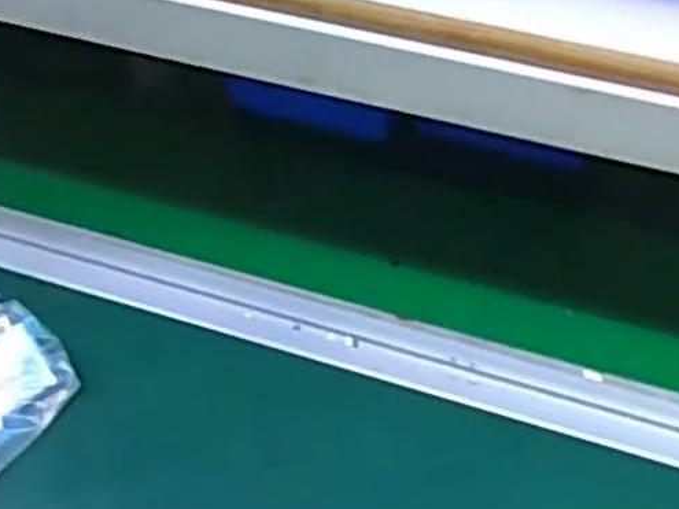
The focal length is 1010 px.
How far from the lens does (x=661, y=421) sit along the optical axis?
551 millimetres

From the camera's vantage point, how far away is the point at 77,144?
699mm

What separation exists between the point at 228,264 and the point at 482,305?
165mm

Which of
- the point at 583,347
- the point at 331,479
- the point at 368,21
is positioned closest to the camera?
the point at 368,21

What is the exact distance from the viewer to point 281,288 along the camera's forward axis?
0.633 m

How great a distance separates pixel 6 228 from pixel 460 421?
0.322m

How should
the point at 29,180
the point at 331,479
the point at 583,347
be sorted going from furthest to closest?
the point at 29,180 > the point at 583,347 > the point at 331,479

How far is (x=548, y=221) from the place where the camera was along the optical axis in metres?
0.611

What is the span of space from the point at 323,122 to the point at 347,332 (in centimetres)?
14.6

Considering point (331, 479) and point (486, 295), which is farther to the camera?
point (486, 295)

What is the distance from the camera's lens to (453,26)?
0.434 m

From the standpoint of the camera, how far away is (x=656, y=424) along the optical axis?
0.551m

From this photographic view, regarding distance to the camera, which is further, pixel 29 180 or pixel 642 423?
pixel 29 180

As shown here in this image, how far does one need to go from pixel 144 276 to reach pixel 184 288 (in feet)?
0.089

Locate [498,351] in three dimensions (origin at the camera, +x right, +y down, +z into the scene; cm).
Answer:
(9.3, 5.7, 58.5)

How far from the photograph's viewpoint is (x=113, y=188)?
27.77 inches

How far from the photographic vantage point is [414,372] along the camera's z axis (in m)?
0.575

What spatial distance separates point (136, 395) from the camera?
1.885 ft

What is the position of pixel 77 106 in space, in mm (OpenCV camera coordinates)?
(-173, -98, 690)

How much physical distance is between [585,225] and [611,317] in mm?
58

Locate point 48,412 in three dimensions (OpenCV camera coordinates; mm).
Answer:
(-160, 87, 568)

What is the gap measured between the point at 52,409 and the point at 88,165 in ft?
0.648

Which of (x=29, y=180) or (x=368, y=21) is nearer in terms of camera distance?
(x=368, y=21)
